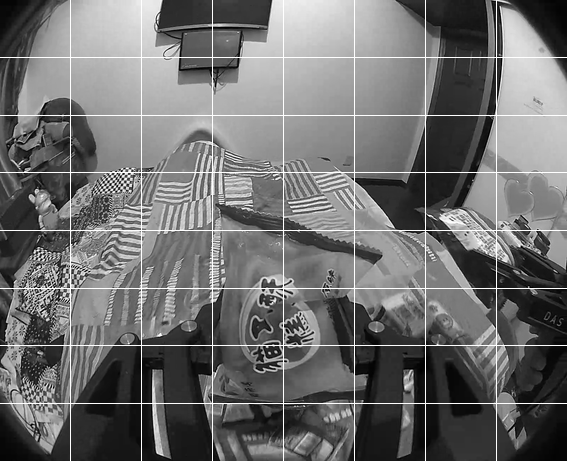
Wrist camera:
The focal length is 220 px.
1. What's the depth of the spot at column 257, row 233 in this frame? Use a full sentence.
The range from the camera to the spot at column 257, row 233 is 9.9 centimetres.
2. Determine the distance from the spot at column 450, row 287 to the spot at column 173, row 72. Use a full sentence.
Measured in 3D, the distance from the spot at column 450, row 287 to the spot at column 173, row 72 is 168.9 centimetres.
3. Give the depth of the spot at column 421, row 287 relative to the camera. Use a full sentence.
In camera coordinates, the spot at column 421, row 287 has a depth of 31.1 centimetres.
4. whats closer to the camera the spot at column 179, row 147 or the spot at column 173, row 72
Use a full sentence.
Weighing the spot at column 179, row 147 against the spot at column 173, row 72 for camera distance, the nearer is the spot at column 179, row 147.
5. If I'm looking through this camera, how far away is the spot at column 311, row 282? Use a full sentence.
The photo places the spot at column 311, row 282 at a depth of 8.7 centimetres.
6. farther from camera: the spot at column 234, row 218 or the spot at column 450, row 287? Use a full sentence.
For the spot at column 234, row 218 versus the spot at column 450, row 287, the deeper object is the spot at column 450, row 287.
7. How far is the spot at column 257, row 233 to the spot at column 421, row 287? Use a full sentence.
In the real scene, the spot at column 257, row 233 and the spot at column 421, row 287 are separated by 33.9 centimetres, point to point.
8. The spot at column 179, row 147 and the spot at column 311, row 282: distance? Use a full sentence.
In the real scene, the spot at column 179, row 147 and the spot at column 311, row 282 are separated by 86.3 centimetres, point to point.
